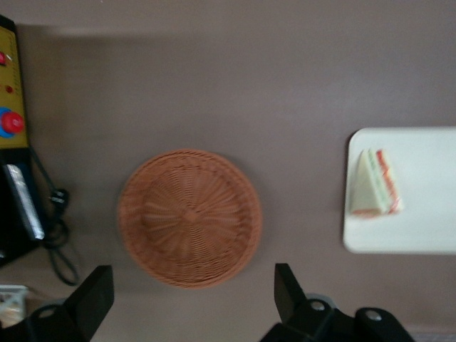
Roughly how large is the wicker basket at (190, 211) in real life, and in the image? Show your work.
Physical span ≈ 29.1 cm
Edges: (139, 168), (240, 268)
Apparent span = √((240 − 139)² + (268 − 168)²) = 142 px
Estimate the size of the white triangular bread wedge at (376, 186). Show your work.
Physical span ≈ 13.4 cm
Edges: (376, 151), (376, 215)
Apparent span = 215 − 151 = 64 px
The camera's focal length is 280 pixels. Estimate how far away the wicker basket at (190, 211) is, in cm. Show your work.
Depth = focal length × physical span / apparent span = 280 × 29.1 / 142 = 57.4 cm
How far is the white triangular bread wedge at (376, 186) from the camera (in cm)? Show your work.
Depth = focal length × physical span / apparent span = 280 × 13.4 / 64 = 58.6 cm
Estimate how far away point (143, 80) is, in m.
0.577
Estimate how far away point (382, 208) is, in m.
0.557
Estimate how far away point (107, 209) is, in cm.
62.0
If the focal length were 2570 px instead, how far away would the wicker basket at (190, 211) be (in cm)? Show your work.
Depth = focal length × physical span / apparent span = 2570 × 29.1 / 142 = 526.7 cm
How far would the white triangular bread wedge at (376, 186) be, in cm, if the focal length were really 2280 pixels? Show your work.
Depth = focal length × physical span / apparent span = 2280 × 13.4 / 64 = 477.4 cm
